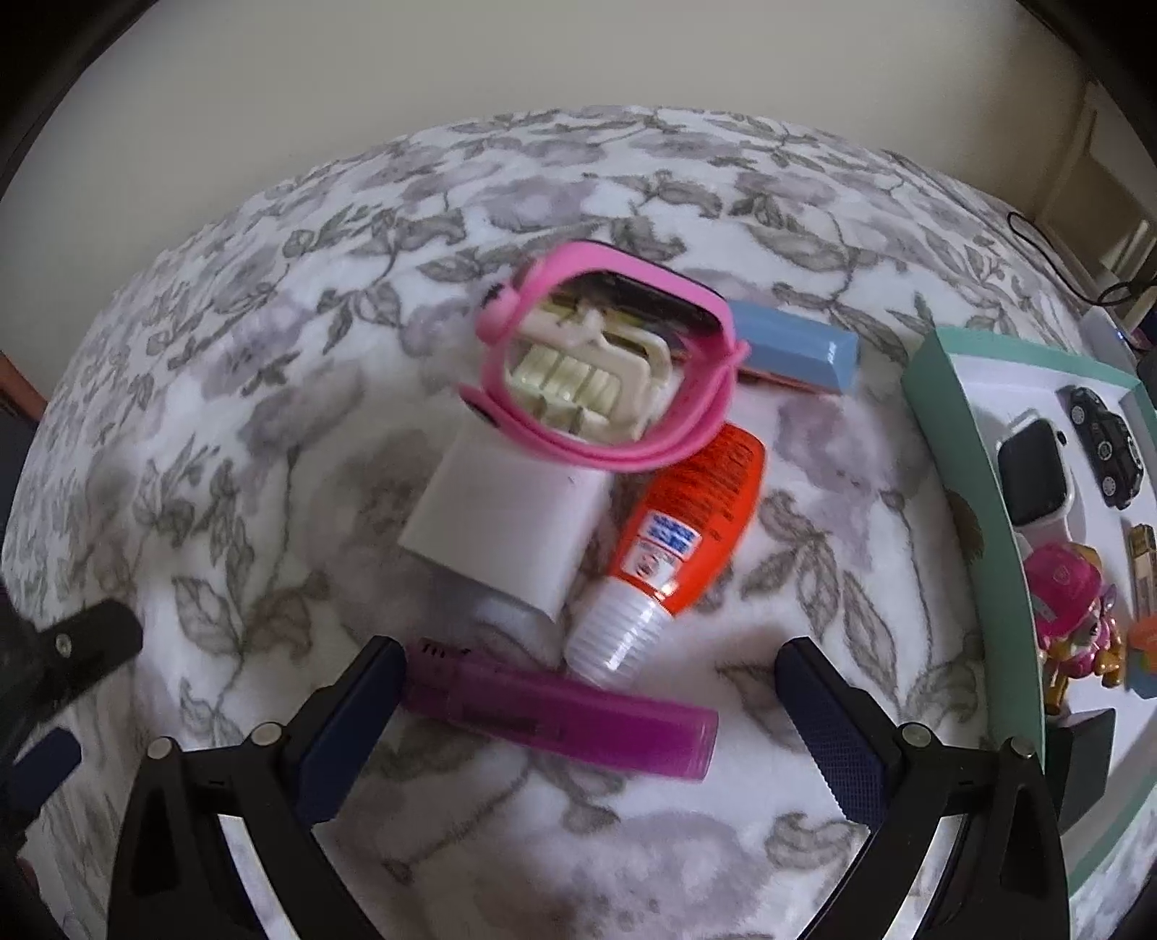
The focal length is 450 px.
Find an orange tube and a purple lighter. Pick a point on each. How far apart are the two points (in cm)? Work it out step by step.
Orange tube: pixel (693, 513), depth ~ 10.5 cm
Purple lighter: pixel (460, 687), depth ~ 10.3 cm
Difference in the image plane ~ 7.2 cm
Depth difference = 10.5 - 10.3 = 0.2 cm
Straight-line distance = sqrt(difference in the image plane**2 + depth difference**2) = sqrt(7.2**2 + 0.2**2) = 7.2 cm
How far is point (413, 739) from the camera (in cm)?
10.6
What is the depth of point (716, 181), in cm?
19.8
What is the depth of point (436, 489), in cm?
10.6
